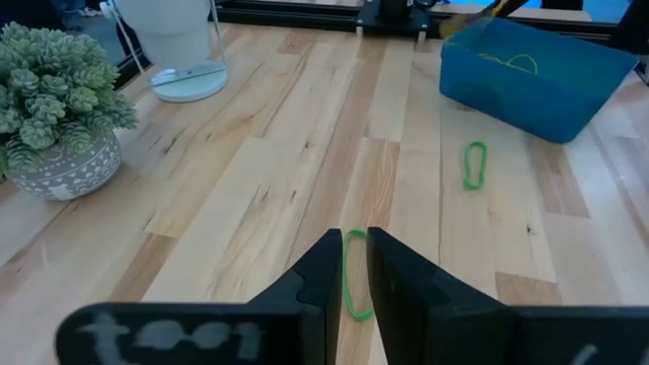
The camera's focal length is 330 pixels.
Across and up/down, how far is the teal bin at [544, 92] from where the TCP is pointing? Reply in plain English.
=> In the wrist camera view, aligning the jaws with the teal bin at [544, 92] takes a move of 219 mm to the right and 30 mm up.
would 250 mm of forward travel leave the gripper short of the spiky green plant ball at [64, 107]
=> No.
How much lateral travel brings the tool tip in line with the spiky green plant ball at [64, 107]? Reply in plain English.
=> Measured left/right from the fingertips, the spiky green plant ball at [64, 107] sits 221 mm to the left.
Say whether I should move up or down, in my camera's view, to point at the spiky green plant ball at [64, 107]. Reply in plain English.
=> To line up on the spiky green plant ball at [64, 107], the camera view shows the gripper should go up.
